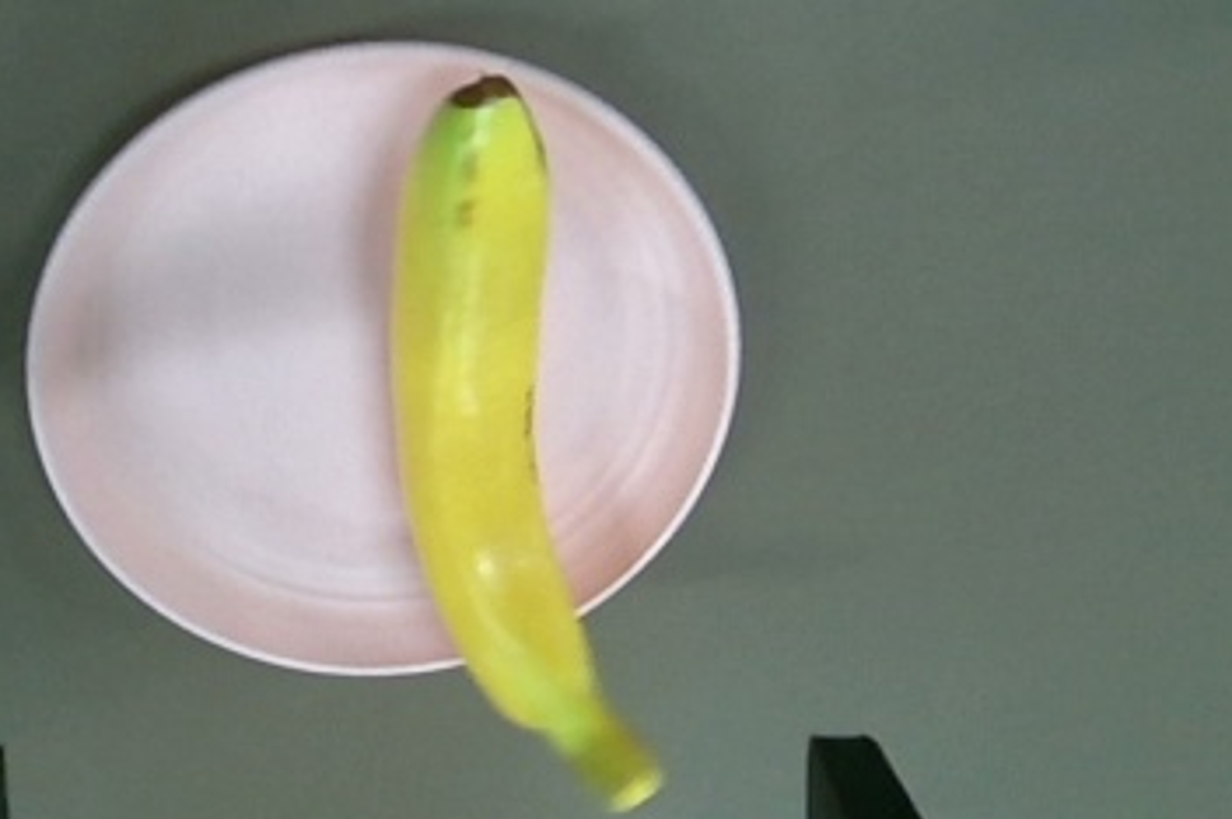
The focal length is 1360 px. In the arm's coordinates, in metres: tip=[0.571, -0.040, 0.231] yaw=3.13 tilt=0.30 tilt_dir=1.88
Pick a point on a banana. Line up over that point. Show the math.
Banana: pixel (477, 187)
Where the gripper would land: (370, 175)
Error right in the image ≈ 0.026 m
Error up in the image ≈ 0.008 m
Image right, in the arm's axes = (cos(yaw), sin(yaw)) = (cos(3.13), sin(3.13)) = (-1.000, 0.012)
Image up, in the arm's axes = (-sin(yaw), cos(yaw)) = (-0.012, -1.000)
Move = error right · image right + error up · image up = 0.026 · (-1.000, 0.012) + 0.008 · (-0.012, -1.000) = (-0.026, -0.008) m
Goal = tip + move = (0.571, -0.040) + (-0.026, -0.008) = (0.545, -0.048) m
Length of the move = √((-0.026)² + (-0.008)²) = 0.027 m
Lined up already (within 0.02 m)? 0.027 ≥ 0.02, so no
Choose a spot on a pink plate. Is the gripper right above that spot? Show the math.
Pink plate: pixel (215, 292)
Where the gripper would land: (370, 175)
Error right in the image ≈ -0.045 m
Error up in the image ≈ -0.033 m
Image right, in the arm's axes = (cos(yaw), sin(yaw)) = (cos(3.13), sin(3.13)) = (-1.000, 0.012)
Image up, in the arm's axes = (-sin(yaw), cos(yaw)) = (-0.012, -1.000)
Move = error right · image right + error up · image up = -0.045 · (-1.000, 0.012) + (-0.033) · (-0.012, -1.000) = (0.045, 0.032) m
Goal = tip + move = (0.571, -0.040) + (0.045, 0.032) = (0.616, -0.008) m
Length of the move = √(0.045² + 0.032²) = 0.055 m
Lined up (within 0.02 m)? 0.055 ≥ 0.02, so no
